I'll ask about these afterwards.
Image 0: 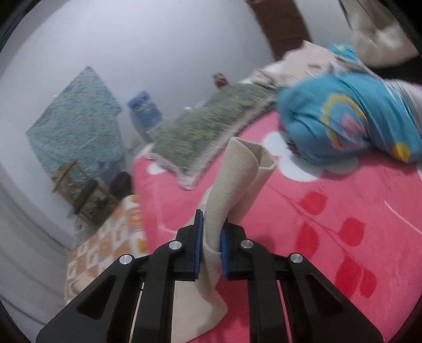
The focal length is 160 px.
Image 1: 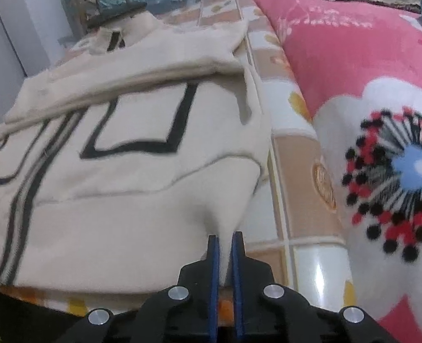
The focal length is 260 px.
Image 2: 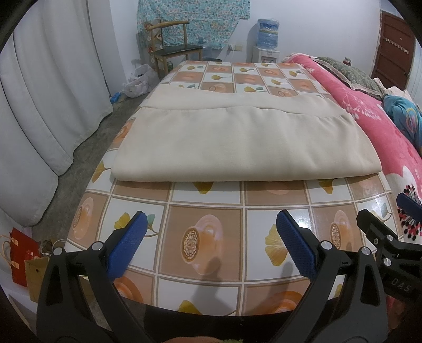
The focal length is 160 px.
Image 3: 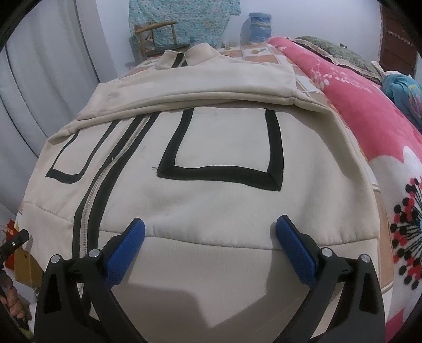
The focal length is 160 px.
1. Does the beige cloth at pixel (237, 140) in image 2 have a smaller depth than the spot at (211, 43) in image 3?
Yes
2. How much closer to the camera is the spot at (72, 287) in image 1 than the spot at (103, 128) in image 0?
1.36m
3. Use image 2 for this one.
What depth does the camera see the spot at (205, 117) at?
Roughly 0.26m
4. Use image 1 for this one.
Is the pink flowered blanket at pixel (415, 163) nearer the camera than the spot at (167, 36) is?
Yes
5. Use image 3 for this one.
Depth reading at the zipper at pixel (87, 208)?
Roughly 0.12m
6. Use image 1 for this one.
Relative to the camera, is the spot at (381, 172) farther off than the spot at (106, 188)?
No
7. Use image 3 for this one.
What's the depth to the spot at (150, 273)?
Roughly 0.09m
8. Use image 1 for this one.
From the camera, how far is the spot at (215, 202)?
Roughly 0.16m
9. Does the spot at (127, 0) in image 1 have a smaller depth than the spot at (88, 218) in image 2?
No
